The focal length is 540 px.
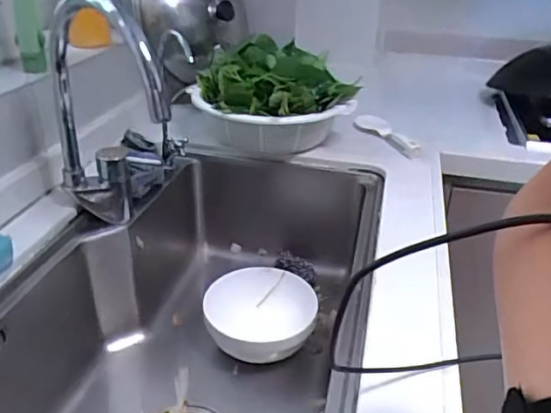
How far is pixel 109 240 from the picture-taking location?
0.782 metres

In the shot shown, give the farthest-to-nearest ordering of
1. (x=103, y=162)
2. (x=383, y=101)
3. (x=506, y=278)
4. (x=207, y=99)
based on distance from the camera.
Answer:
(x=383, y=101)
(x=207, y=99)
(x=103, y=162)
(x=506, y=278)

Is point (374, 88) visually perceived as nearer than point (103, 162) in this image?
No

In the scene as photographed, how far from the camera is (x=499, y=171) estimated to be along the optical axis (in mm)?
999

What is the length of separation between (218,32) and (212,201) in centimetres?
38.4

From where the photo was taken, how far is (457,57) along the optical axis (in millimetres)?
1448

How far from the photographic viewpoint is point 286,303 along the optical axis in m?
0.913

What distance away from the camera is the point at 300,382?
825 millimetres

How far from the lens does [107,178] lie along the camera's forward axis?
76.9cm

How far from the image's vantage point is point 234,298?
3.057 feet

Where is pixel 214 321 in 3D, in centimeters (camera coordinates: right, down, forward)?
(-10.6, 20.1, 94.2)

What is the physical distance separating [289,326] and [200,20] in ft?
2.149

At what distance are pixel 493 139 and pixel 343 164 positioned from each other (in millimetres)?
355

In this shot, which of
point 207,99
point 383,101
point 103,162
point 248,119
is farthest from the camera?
point 383,101

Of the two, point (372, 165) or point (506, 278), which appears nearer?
point (506, 278)

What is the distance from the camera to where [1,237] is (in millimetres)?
638

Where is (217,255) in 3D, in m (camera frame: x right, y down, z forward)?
(-0.116, 0.099, 1.078)

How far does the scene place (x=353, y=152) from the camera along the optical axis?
999 mm

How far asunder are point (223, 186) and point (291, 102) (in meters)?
0.240

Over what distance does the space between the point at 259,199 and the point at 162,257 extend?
0.219 metres

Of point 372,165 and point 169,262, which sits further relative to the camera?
point 169,262

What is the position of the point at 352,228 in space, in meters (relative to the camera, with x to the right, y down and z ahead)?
(0.155, 0.045, 1.080)

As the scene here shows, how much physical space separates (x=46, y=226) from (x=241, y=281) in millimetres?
326
